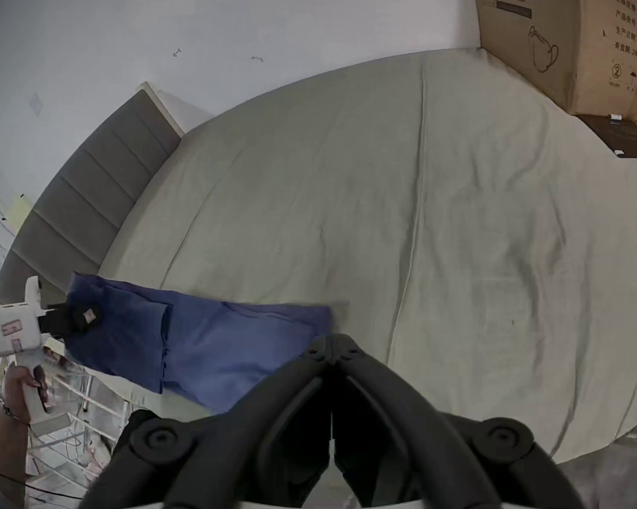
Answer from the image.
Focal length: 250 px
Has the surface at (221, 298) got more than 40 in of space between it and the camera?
No.

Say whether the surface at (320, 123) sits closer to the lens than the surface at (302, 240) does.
No.

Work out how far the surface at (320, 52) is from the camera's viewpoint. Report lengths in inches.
30.3

